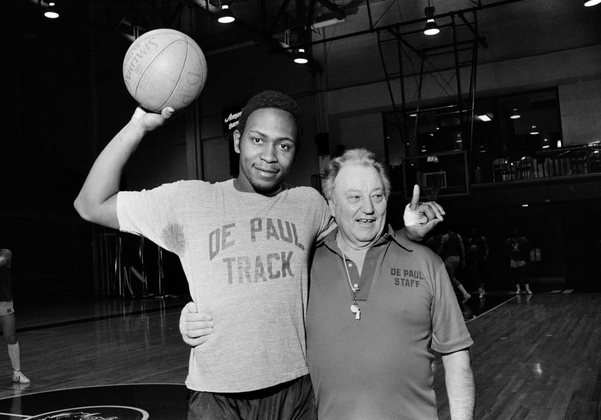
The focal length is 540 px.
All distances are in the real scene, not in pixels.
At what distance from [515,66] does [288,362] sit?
13.8m

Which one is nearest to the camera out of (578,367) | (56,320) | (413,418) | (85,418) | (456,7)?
(413,418)

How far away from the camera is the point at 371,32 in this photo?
12.4 meters

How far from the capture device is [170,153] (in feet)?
56.3

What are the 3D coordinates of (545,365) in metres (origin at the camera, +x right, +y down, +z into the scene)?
(2.38, 1.51, 5.27)

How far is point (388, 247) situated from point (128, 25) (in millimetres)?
13953

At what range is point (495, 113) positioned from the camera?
1469 centimetres

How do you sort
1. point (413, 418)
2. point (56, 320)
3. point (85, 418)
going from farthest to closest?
1. point (56, 320)
2. point (85, 418)
3. point (413, 418)

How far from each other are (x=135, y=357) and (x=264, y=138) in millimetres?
5697

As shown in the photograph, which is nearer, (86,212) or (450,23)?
(86,212)

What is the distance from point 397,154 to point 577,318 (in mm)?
8105

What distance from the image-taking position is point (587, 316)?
8.50 metres

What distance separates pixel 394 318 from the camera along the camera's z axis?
4.88 feet

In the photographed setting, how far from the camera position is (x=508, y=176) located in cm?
1384

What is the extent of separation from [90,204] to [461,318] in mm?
1056

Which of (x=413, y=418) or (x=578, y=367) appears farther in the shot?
(x=578, y=367)

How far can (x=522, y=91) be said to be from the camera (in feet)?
46.2

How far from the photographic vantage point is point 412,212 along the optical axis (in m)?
1.60

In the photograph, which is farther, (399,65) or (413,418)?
(399,65)

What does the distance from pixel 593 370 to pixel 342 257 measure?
4481mm

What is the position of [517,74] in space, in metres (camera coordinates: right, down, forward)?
(5.39, -3.36, 13.49)

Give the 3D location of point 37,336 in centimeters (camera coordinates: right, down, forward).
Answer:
(-424, 204, 875)

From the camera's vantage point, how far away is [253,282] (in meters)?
1.49
